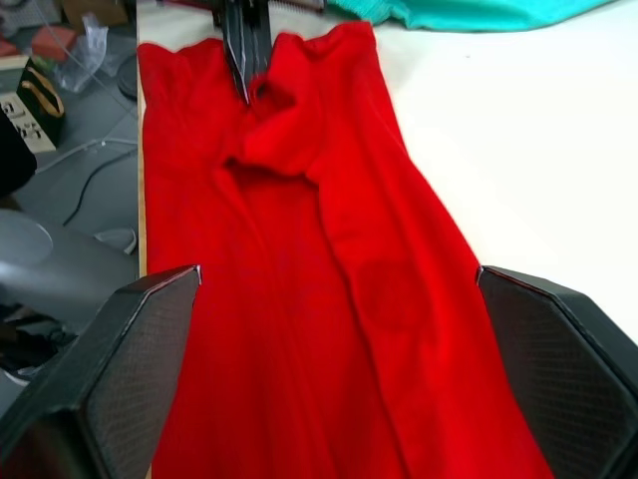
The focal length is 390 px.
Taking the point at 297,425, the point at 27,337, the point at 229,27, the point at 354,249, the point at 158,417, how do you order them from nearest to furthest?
1. the point at 158,417
2. the point at 297,425
3. the point at 354,249
4. the point at 229,27
5. the point at 27,337

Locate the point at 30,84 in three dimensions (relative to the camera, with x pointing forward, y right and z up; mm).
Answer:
(1204, -900, 478)

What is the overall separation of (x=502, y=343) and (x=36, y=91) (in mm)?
1551

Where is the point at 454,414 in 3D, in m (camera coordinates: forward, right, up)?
(0.165, 0.058, -0.075)

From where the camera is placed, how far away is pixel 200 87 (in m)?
0.290

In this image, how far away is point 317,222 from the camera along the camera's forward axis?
226mm

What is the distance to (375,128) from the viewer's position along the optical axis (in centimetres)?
25.9

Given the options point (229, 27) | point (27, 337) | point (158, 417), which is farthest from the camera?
point (27, 337)

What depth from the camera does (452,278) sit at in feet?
0.647

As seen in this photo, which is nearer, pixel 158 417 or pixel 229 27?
pixel 158 417

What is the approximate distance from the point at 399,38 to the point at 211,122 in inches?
7.57

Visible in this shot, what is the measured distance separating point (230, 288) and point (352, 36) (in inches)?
9.72

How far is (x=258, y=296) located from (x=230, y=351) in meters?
0.030

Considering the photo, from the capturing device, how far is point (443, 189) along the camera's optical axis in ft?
0.796

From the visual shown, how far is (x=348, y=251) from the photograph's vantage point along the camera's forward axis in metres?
0.213

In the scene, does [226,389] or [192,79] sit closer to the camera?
[226,389]

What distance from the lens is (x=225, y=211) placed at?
22.7cm

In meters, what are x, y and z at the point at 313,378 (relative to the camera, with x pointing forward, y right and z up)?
(0.175, -0.002, -0.063)

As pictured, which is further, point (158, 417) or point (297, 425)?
point (297, 425)

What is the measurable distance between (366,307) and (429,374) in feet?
0.138

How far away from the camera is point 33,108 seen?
1.201m

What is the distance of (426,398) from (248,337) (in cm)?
8.4

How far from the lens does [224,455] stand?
156mm
